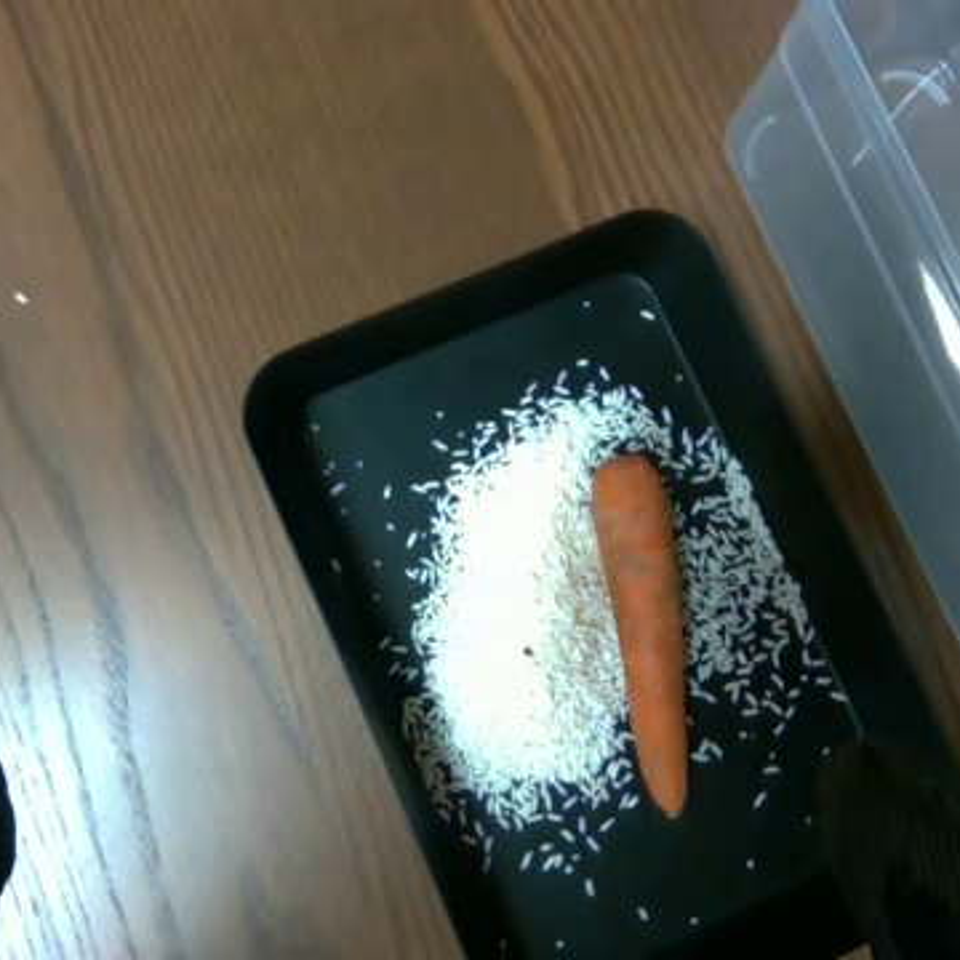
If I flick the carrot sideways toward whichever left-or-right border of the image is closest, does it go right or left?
right

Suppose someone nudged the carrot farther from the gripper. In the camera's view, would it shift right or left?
right

